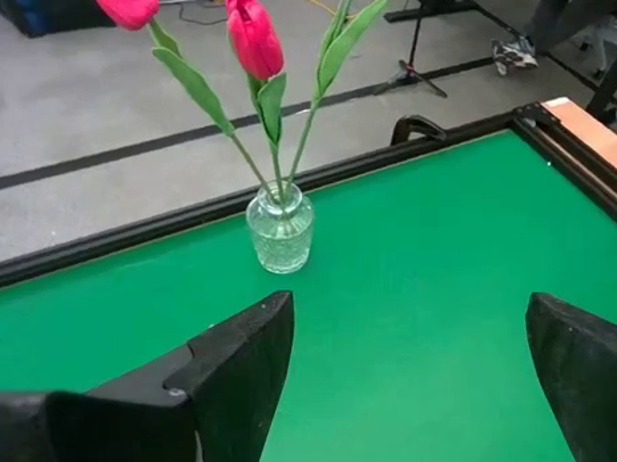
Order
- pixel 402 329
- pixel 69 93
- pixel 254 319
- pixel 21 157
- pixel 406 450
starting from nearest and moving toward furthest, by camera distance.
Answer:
pixel 254 319
pixel 406 450
pixel 402 329
pixel 21 157
pixel 69 93

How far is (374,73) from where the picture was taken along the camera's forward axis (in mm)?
2336

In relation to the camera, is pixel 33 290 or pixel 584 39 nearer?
pixel 33 290

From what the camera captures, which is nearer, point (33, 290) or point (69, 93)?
point (33, 290)

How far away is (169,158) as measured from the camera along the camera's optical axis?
6.209 feet

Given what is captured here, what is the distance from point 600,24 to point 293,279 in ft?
9.61

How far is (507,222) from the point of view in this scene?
22.45 inches

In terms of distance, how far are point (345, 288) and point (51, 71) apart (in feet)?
7.83

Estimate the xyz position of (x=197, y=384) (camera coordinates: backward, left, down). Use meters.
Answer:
(-0.065, 0.016, 0.023)

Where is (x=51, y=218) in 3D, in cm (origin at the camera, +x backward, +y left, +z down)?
(-168.4, 93.4, -4.5)

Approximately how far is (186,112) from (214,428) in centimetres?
217.5

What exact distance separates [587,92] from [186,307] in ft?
8.63

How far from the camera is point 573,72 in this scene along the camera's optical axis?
2420mm

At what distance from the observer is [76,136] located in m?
1.98

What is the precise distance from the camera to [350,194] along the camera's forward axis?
0.60 metres

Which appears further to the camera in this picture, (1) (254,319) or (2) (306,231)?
(2) (306,231)

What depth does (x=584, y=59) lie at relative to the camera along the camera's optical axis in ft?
8.19

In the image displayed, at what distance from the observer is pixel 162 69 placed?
7.602 ft

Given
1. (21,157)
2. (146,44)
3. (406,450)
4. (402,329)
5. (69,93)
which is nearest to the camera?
(406,450)

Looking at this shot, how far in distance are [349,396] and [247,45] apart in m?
0.33

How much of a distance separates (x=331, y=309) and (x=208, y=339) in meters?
0.41

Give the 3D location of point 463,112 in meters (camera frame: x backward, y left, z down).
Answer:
(-2.130, -0.790, -0.607)

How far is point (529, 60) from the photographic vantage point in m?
2.31
